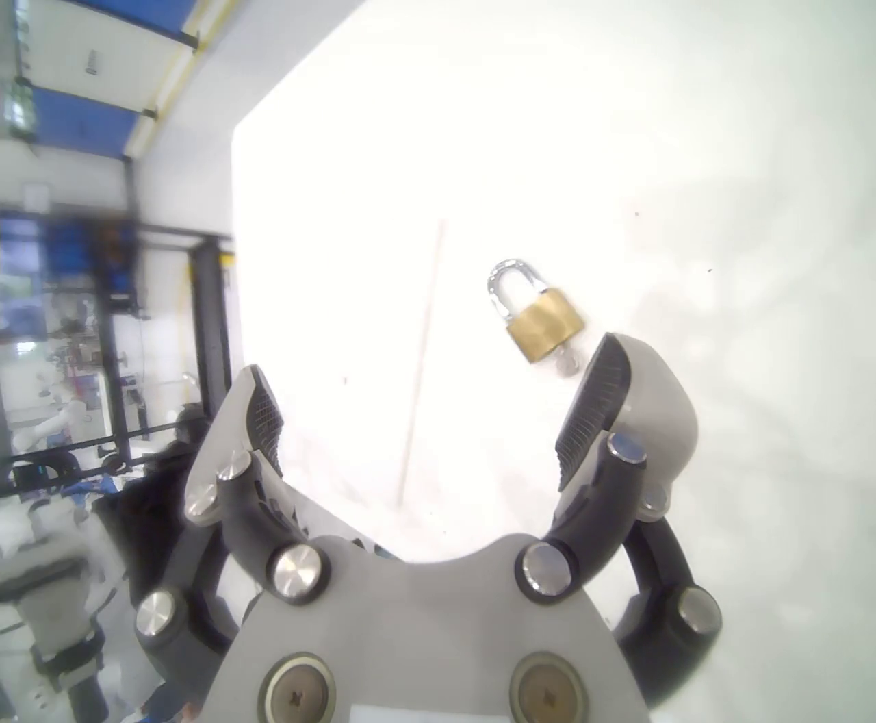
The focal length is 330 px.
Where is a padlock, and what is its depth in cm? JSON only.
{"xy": [549, 322], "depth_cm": 21.8}
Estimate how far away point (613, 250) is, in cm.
20.0
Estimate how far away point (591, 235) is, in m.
0.207
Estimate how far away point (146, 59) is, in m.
2.232
